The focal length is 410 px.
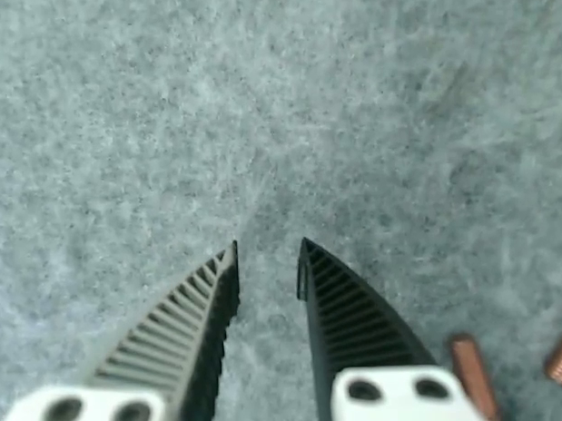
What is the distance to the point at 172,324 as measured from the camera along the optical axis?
0.306ft

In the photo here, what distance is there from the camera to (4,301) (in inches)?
6.10

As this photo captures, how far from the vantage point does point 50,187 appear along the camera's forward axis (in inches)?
6.00

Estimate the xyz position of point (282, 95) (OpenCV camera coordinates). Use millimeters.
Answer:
(1, -41, 148)

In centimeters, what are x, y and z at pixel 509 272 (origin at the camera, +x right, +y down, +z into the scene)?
(8.2, 2.2, 14.8)

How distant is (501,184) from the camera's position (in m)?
0.147

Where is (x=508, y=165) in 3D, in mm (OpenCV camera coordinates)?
(81, -16, 146)

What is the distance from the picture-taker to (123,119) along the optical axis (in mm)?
150

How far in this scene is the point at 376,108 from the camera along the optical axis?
0.147 metres

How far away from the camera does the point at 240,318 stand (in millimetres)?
152

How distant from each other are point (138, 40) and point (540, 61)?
143mm

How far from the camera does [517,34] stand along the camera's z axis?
14.4cm

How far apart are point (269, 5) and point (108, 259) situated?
0.359 ft

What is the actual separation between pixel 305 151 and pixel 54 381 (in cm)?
12.9

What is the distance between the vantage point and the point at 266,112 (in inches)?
5.84

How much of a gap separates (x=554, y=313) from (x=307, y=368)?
9.2 cm

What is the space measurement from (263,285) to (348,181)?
0.049 m

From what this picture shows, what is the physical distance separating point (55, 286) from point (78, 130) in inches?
2.32
